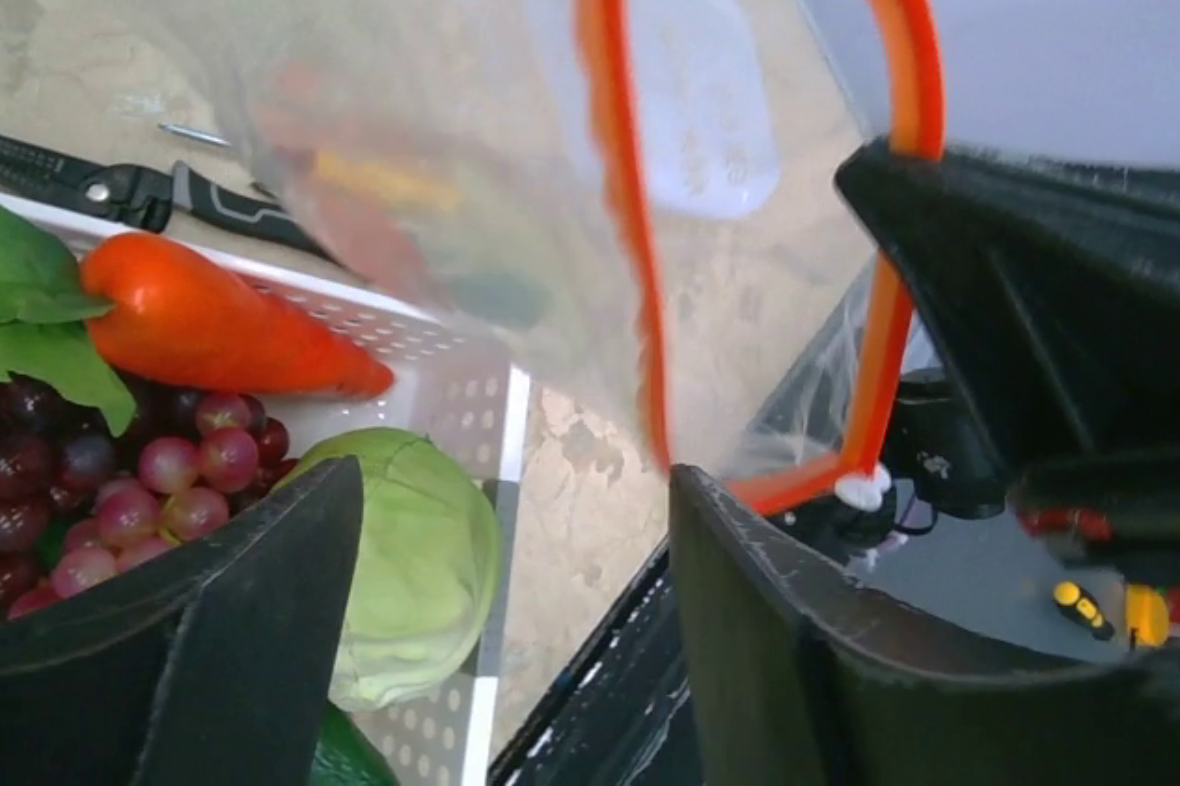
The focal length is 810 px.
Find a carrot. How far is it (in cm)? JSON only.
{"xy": [194, 330], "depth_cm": 24.8}
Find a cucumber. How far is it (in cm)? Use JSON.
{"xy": [353, 749], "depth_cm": 28.6}
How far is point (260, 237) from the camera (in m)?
0.373
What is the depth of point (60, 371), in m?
0.179
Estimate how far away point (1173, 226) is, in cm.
14.6
